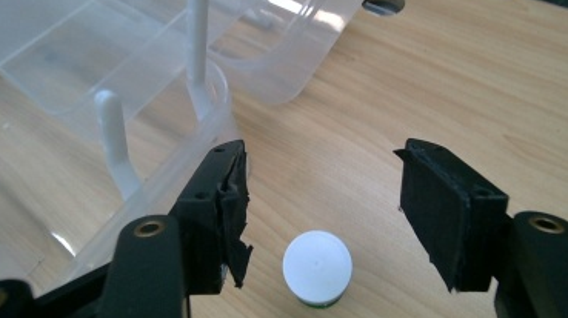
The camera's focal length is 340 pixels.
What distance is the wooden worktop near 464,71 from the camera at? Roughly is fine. 32 cm
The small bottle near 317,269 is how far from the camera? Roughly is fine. 19 cm
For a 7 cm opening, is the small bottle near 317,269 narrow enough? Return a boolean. true
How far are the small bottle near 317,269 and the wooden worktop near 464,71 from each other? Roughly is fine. 25 cm
